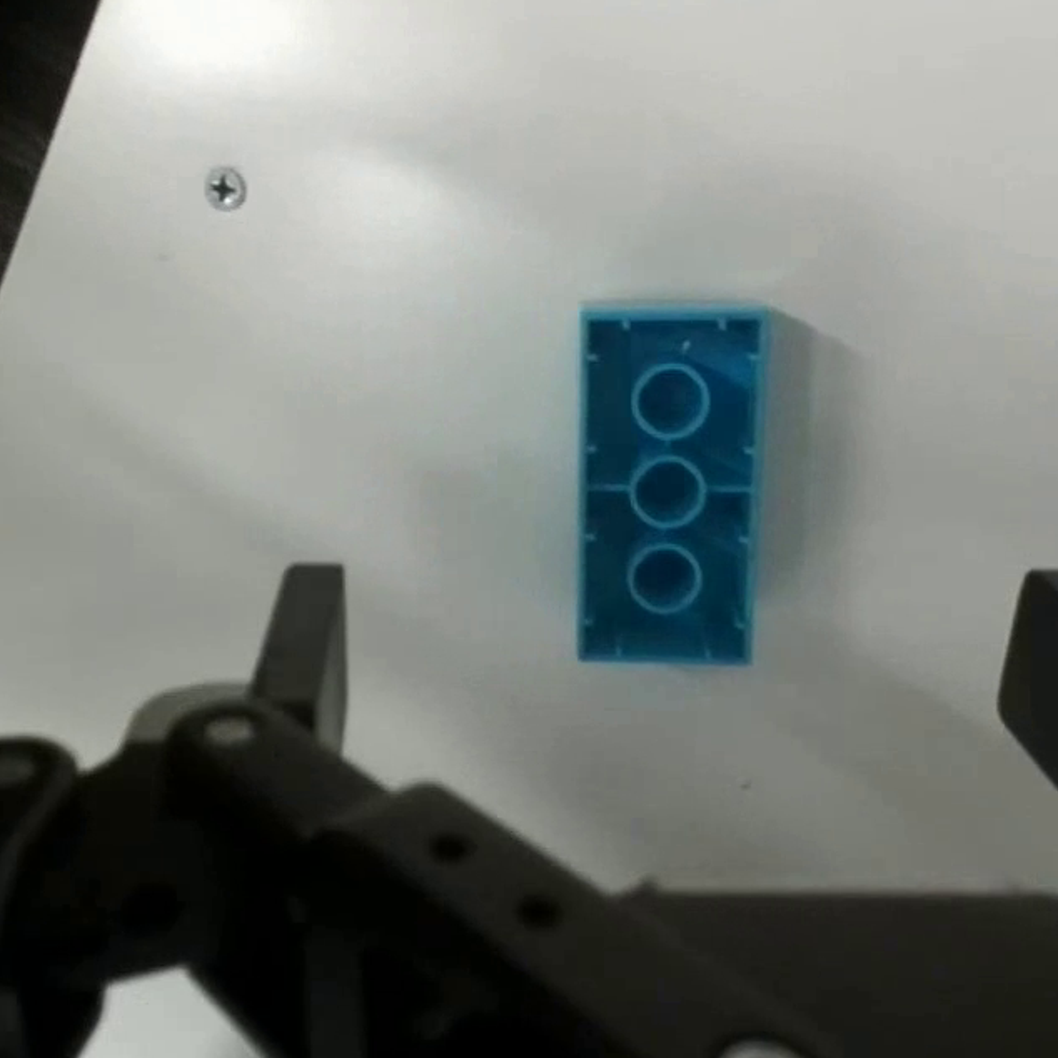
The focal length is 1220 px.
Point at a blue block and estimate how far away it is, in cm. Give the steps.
Position in the image: (670, 464)
Edge pixels: (670, 661), (675, 307)
Size in pixels = √((675 − 670)² + (661 − 307)²) = 354 px
Physical size ≈ 6.4 cm
Depth = focal length × physical size / size in pixels = 1220 × 6.4 / 354 = 22.1 cm
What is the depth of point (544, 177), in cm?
22.5
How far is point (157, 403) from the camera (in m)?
0.24
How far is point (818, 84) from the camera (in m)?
0.22
